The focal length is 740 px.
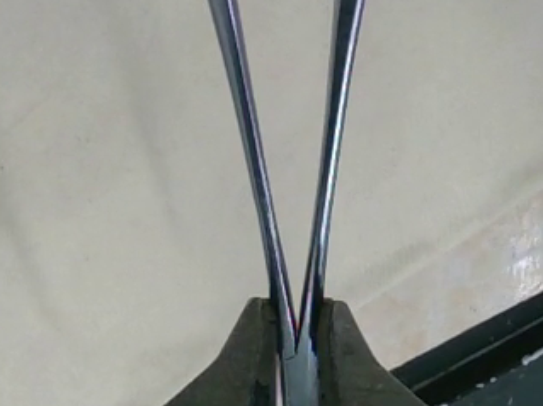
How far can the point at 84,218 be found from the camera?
241 mm

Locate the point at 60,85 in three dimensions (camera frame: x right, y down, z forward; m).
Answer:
(-0.062, -0.035, 0.220)

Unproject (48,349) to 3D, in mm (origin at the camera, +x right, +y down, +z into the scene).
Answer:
(-77, 50, 255)

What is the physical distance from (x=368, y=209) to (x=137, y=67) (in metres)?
0.110

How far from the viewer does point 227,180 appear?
258mm

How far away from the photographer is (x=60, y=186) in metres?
0.233

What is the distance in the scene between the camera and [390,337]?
33.1cm

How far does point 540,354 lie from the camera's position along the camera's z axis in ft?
1.255

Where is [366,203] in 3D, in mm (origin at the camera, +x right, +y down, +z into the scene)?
(38, 0, 289)

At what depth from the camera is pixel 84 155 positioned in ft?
0.762

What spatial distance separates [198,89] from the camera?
9.43 inches

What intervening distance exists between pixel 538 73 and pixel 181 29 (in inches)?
6.12

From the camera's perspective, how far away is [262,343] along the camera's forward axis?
0.118 metres

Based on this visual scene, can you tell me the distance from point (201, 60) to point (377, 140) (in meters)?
0.078

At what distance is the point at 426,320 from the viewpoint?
0.336 m

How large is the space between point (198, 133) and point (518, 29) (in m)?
0.135

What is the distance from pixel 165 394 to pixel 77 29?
14.4 centimetres

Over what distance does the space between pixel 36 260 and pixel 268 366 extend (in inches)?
5.77
